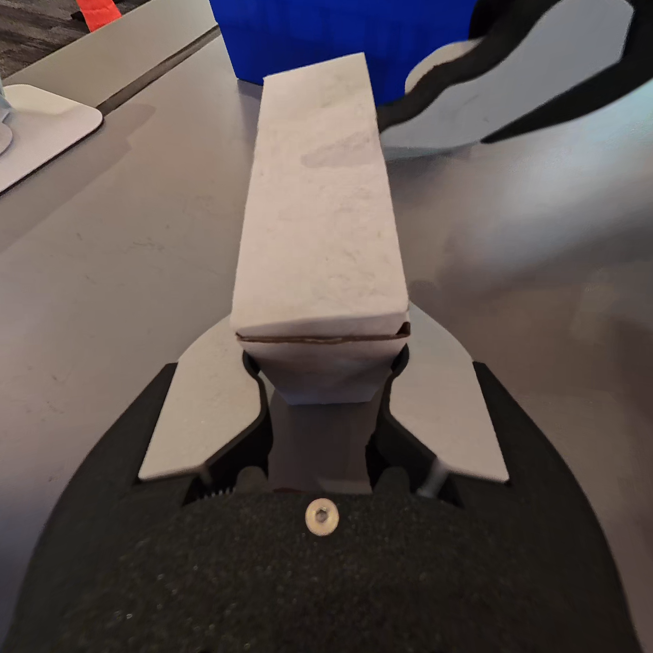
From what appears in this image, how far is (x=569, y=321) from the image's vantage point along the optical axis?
0.196 metres

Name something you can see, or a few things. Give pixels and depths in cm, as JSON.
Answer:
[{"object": "blue plastic bin", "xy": [339, 38], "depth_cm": 25.9}, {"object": "mailer box", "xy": [318, 198], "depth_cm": 9.4}]

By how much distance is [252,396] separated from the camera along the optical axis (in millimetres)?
77

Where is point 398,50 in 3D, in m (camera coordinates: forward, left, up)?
(0.245, -0.064, 0.247)

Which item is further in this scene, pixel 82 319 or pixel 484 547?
pixel 82 319

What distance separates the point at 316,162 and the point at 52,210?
0.288 m

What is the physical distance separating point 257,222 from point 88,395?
17.3 centimetres

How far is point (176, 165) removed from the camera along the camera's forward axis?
274 mm

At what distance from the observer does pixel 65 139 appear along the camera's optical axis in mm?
287

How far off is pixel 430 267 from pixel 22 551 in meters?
0.300

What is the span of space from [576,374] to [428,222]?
6.11 inches

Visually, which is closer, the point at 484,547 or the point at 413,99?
the point at 484,547

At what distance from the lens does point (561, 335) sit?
0.191 m

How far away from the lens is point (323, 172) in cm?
9.9

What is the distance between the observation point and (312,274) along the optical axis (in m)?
0.081

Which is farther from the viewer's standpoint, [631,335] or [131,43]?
[131,43]

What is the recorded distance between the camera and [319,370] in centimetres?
10.4

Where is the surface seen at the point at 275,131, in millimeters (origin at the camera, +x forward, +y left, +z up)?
(114, 21, 81)
